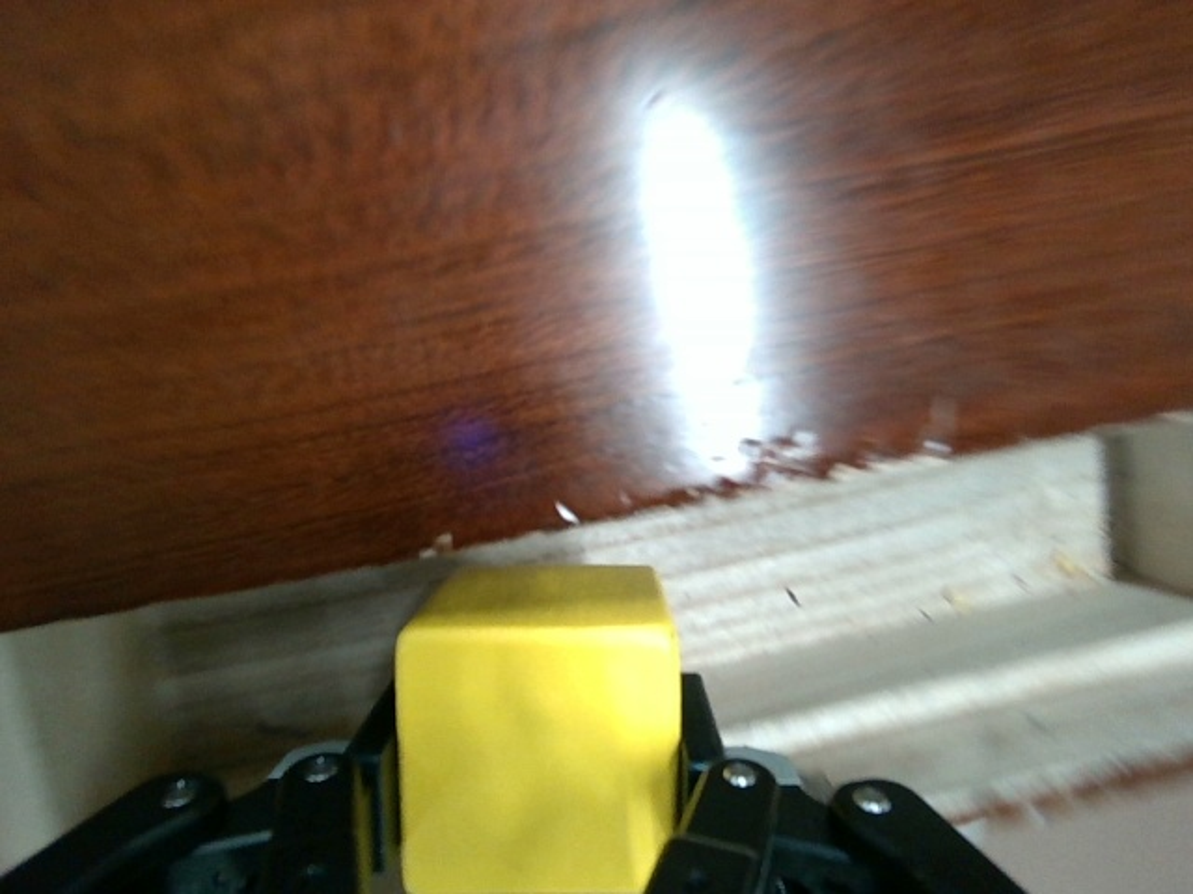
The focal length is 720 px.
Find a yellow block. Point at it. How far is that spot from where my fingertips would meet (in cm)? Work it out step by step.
Where the fingertips would meet: at (553, 712), depth ≈ 16.4 cm
Yellow block: at (535, 671), depth ≈ 12.8 cm
Forward = object depth - fingertip depth = 12.8 - 16.4 = -3.6 cm
Right of the fingertips ≈ -0.1 cm
Down from the fingertips ≈ -2.0 cm
Straight-line distance = √(forward² + right² + down²) = √((-3.6)² + (-0.1)² + (-2.0)²) = 4.1 cm
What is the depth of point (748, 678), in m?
0.208
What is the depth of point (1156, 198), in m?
0.128
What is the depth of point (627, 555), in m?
0.210
